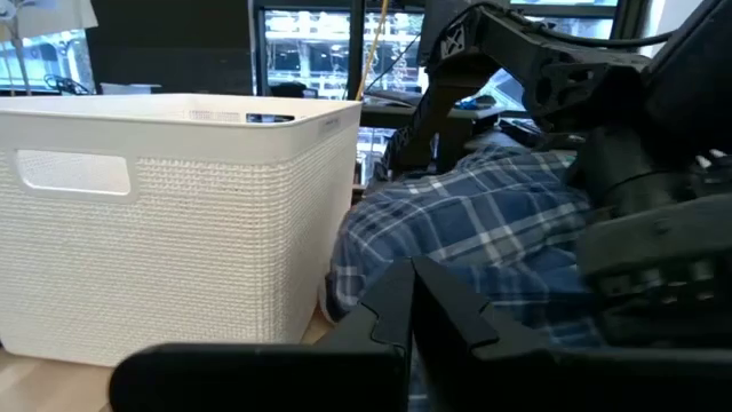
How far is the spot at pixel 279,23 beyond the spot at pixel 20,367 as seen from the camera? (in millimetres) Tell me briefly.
About 2666 mm.
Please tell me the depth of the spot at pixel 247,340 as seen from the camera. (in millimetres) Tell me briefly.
302 mm from the camera.
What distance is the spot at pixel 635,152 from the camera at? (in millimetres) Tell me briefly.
About 205 mm from the camera.
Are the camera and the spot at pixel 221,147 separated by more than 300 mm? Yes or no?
no
